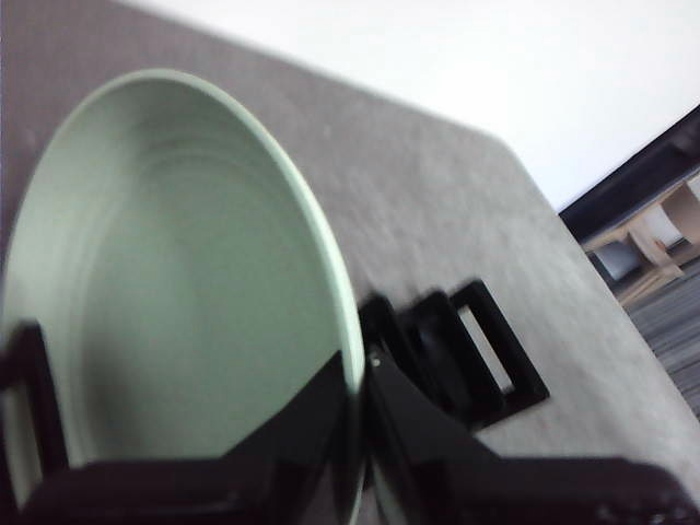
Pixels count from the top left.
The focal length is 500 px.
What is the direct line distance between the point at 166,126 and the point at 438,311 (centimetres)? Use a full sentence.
The Euclidean distance from the point at 166,126 to the point at 438,311 measures 28.6 cm.
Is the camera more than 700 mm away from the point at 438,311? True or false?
False.
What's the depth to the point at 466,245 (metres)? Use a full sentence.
Along the camera's viewing axis, the point at 466,245 is 0.663 m out.
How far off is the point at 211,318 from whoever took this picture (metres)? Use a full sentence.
The depth of the point at 211,318 is 0.178 m.
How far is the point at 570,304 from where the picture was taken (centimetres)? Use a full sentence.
Seen from the camera, the point at 570,304 lies at a depth of 76.0 cm.
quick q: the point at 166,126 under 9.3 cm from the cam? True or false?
False.
